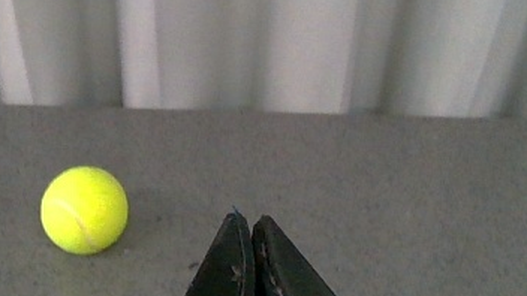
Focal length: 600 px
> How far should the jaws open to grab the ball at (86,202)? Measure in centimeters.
6.6 cm
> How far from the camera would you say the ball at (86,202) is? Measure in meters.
0.447 m
